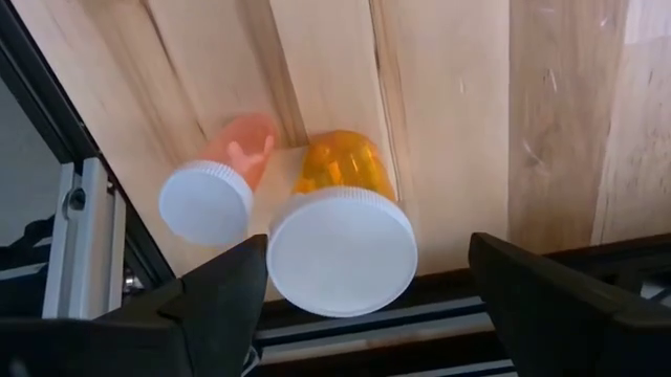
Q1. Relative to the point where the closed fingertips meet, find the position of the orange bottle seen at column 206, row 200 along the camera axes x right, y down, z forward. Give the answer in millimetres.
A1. (-49, -15, -12)

